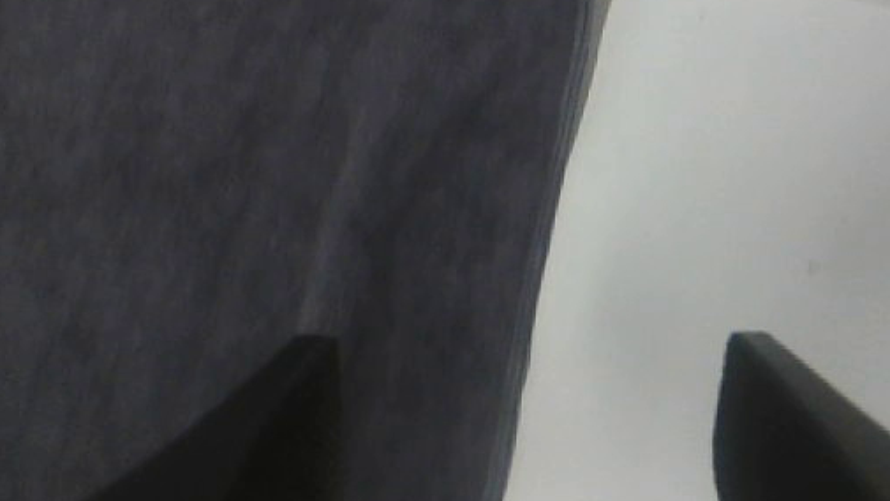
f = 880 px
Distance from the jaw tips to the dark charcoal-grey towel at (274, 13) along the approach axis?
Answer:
18 centimeters.
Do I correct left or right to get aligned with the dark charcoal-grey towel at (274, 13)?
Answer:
Left.
